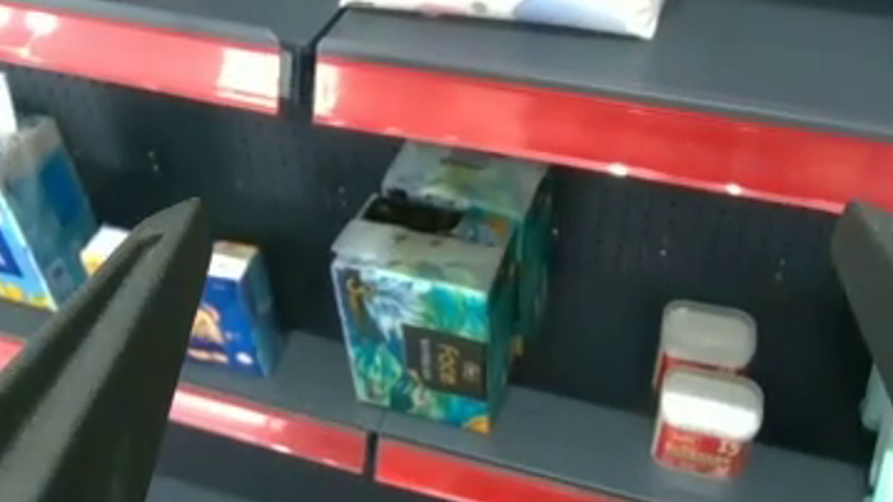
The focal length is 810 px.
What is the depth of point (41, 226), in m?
0.769
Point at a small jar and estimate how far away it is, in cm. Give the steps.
Position in the image: (712, 405)
Edges: (702, 472), (716, 373)
Size in the image = sqrt((716 - 702)**2 + (472 - 373)**2) = 100 px
Physical size ~ 8.7 cm
Distance = focal length * physical size / size in the image = 810 * 8.7 / 100 = 70.5 cm
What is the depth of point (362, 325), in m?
0.673
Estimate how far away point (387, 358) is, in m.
0.696
